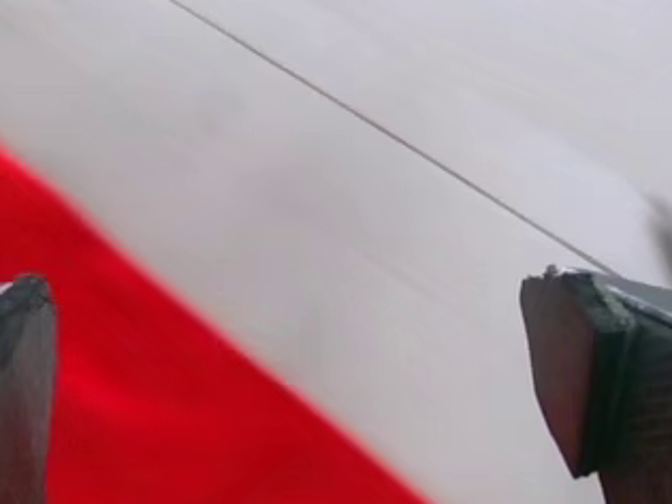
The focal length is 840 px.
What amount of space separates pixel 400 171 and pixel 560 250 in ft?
0.12

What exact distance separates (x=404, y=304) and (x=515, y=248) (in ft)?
0.10

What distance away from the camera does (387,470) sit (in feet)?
0.50

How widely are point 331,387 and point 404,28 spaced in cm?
9.7

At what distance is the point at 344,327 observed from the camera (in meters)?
0.16

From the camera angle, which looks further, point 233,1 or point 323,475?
point 233,1

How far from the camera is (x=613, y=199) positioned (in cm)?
19.3

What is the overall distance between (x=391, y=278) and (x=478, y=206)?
0.094 ft

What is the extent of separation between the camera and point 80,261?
163 mm

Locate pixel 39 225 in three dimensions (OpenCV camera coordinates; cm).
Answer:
(-6.1, -0.5, 16.5)

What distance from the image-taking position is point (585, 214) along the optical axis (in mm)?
190

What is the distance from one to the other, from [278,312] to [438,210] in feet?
0.15

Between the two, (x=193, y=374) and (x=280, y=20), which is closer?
(x=193, y=374)

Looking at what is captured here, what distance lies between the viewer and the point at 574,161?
196 millimetres

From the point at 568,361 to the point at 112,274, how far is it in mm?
99

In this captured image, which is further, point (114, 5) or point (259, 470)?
point (114, 5)

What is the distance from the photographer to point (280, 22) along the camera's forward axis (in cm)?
20.2

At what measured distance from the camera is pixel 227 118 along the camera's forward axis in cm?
18.4

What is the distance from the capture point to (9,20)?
0.19 metres

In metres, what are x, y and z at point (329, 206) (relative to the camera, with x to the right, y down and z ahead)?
(-0.002, -0.010, 0.178)

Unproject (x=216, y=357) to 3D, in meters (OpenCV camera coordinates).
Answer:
(-0.023, 0.020, 0.159)
